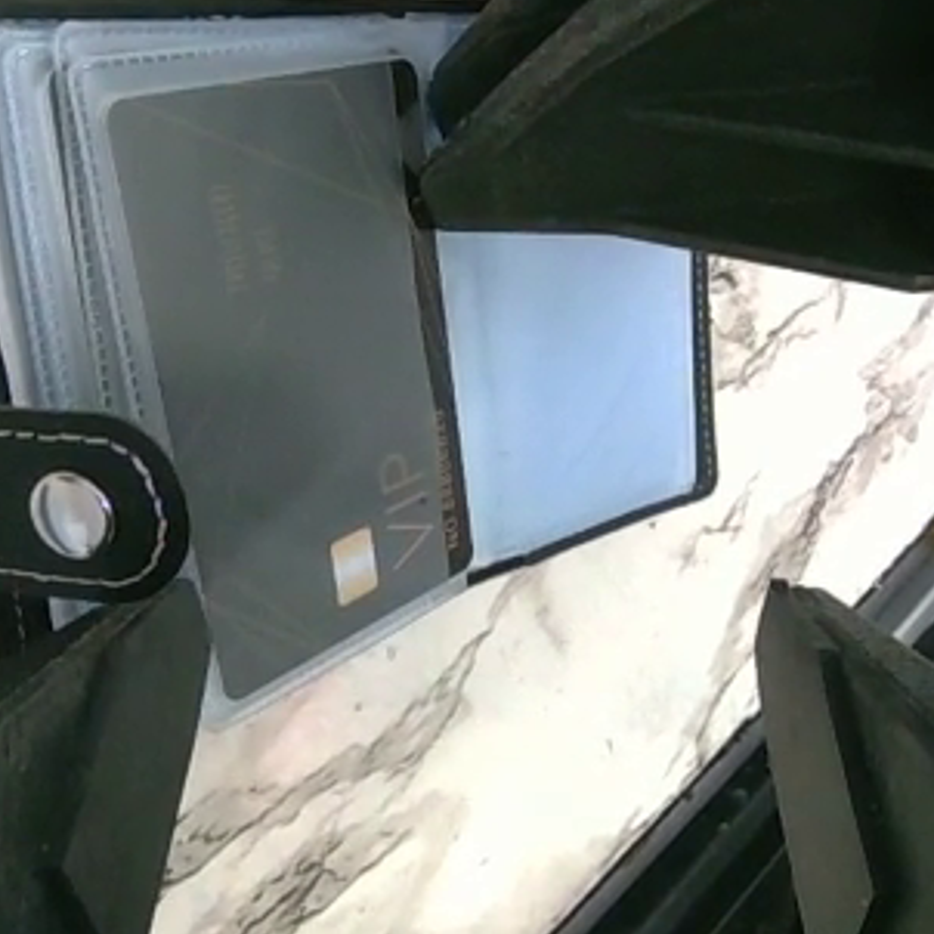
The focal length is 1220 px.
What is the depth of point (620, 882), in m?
0.29
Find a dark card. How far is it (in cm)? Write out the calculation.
Pixel: (286, 267)
Opposite edges: (255, 83), (352, 635)
Size in the image = sqrt((352 - 255)^2 + (635 - 83)^2) = 560 px
True size: about 8.5 cm
Depth = focal length * true size / size in the image = 1220 * 8.5 / 560 = 18.5 cm
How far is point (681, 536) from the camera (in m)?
0.28
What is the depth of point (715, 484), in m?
0.28
